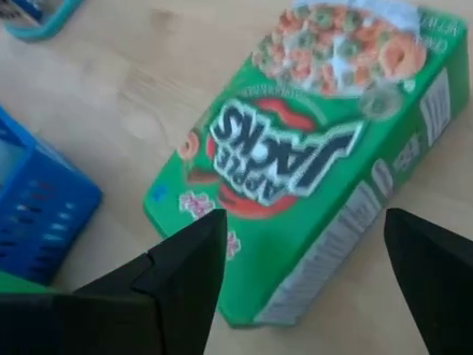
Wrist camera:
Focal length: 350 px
Q1. Estimate the left/right move needed to align the gripper with the basket near <19, 226>. Answer in millimetres. Number only. Count right as positive.
A1. -142

Q2. i need the depth for the green cereal box near <340, 101>
Answer in millimetres. Number only.
A2. 118

Q3. what's the in-plane offset to the green cereal box near <340, 101> from the tool tip's line
Answer in millimetres. Number only. Positive means right and down.
A3. [13, -34]

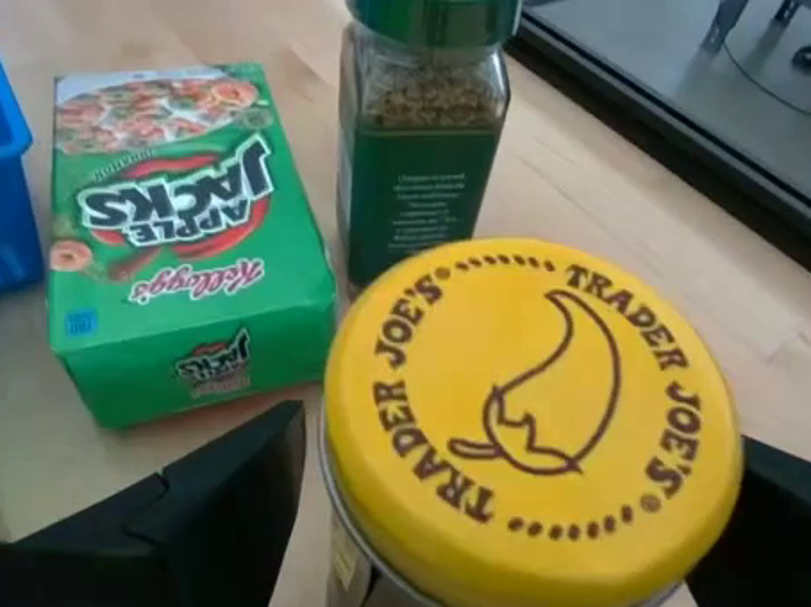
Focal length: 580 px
Q4. Estimate the left/right move needed to align the gripper with the green-lidded bottle near <426, 86>. Answer in millimetres. Number only. Use signs: + is right.
A4. -7

Q5. i need the depth for the lid near <536, 438>
Answer in millimetres. Number only.
A5. 61

